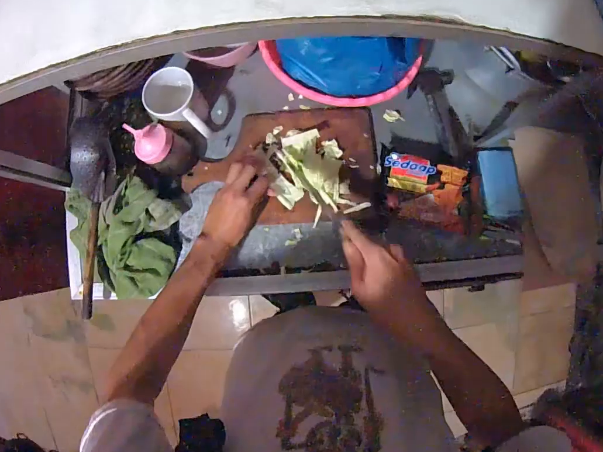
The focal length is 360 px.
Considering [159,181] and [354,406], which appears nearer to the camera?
[354,406]

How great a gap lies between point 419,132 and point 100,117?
0.537 m

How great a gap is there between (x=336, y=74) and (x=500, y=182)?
332 mm

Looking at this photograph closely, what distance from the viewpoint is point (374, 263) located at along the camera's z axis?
0.389 meters

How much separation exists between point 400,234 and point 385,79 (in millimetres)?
228

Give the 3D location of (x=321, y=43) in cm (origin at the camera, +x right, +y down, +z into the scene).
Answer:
(3.1, -24.5, 44.0)

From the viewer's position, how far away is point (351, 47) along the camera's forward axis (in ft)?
1.457

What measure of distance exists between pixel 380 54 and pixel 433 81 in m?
0.166

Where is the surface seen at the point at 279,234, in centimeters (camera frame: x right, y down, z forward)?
(-3.3, 1.3, 55.3)

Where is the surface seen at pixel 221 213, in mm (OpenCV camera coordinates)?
(-109, -17, 485)

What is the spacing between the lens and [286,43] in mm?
462

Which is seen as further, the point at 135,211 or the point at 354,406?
the point at 135,211

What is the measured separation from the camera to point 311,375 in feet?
1.268

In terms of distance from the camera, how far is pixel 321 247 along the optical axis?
0.559m

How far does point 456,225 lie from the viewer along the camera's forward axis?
52.0cm

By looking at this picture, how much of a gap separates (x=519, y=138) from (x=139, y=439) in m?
0.710

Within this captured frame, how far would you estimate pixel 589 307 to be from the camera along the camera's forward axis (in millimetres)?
1382

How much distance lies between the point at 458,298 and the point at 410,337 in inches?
42.43

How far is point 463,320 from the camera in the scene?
1321 millimetres

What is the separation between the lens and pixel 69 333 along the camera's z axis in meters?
1.399
